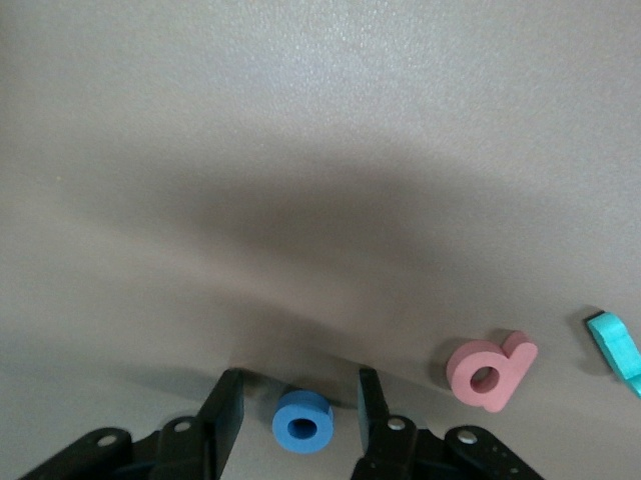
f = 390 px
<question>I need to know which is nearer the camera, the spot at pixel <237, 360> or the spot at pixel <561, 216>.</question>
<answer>the spot at pixel <561, 216></answer>
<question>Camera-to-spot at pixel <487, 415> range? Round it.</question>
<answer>0.15 metres</answer>
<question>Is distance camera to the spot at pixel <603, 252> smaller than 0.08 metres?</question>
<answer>no</answer>
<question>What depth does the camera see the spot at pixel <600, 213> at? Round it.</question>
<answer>0.13 metres</answer>
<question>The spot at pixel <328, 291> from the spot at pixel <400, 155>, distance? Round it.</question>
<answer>0.05 metres</answer>
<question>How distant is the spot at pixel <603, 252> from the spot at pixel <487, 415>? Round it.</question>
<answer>0.08 metres</answer>
